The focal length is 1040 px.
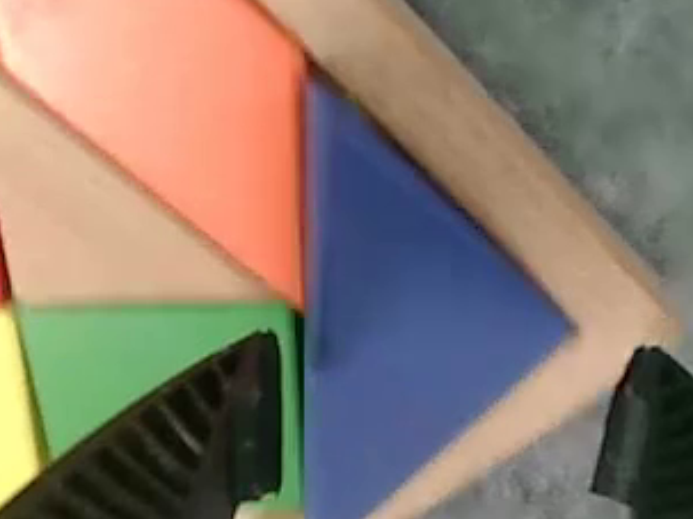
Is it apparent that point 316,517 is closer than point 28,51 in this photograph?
No

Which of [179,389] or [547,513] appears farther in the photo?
[547,513]

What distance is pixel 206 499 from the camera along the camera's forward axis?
103mm

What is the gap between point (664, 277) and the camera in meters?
0.142

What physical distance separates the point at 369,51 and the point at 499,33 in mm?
17

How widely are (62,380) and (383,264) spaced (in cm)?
5.0

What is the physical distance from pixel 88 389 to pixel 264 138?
48 millimetres

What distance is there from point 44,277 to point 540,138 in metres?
0.067

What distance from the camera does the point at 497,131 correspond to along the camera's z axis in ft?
0.402

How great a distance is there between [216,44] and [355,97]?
0.018 metres

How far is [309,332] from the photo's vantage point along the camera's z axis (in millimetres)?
136

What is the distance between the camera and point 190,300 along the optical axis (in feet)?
0.455

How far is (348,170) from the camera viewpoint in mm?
122

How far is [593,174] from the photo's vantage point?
0.134 meters

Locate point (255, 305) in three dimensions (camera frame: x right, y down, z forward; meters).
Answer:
(-0.012, 0.006, 0.139)

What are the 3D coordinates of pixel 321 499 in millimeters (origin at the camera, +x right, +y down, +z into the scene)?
(-4, 34, 149)

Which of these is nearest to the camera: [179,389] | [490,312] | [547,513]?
[179,389]

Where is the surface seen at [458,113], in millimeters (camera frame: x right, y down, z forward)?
(13, -17, 121)

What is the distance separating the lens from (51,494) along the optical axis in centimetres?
9.8

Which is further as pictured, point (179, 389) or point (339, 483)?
point (339, 483)

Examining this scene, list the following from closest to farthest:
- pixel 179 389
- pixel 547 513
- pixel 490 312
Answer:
1. pixel 179 389
2. pixel 490 312
3. pixel 547 513

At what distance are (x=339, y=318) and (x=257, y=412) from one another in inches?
0.93

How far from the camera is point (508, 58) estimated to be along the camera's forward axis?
126 millimetres
